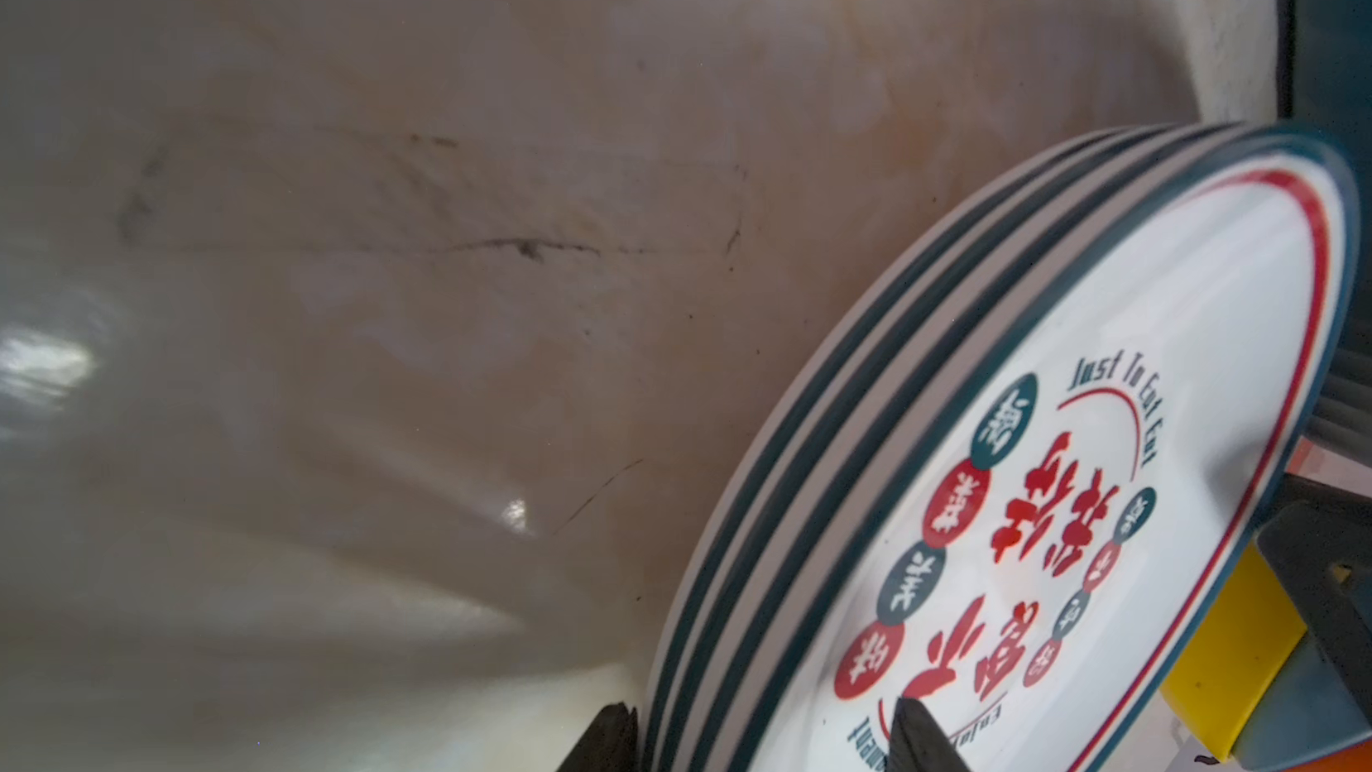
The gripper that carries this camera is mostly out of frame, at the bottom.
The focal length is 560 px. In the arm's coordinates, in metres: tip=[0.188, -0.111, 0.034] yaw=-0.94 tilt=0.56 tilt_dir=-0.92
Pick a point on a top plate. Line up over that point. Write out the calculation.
Top plate: at (1011, 511)
Where the gripper would land: (674, 623)
Error right in the image: about 0.067 m
Error up in the image: about 0.018 m
Image right, in the arm's axes = (cos(yaw), sin(yaw)) = (cos(-0.94), sin(-0.94)) = (0.590, -0.808)
Image up, in the arm's axes = (-sin(yaw), cos(yaw)) = (0.808, 0.590)
Move = error right * image right + error up * image up = 0.067 * (0.590, -0.808) + 0.018 * (0.808, 0.590) = (0.054, -0.044) m
Goal = tip + move = (0.188, -0.111) + (0.054, -0.044) = (0.242, -0.155) m
Length of the move = sqrt(0.054^2 + (-0.044)^2) = 0.070 m
Already lined up (within 0.02 m)? 0.070 >= 0.02, so no
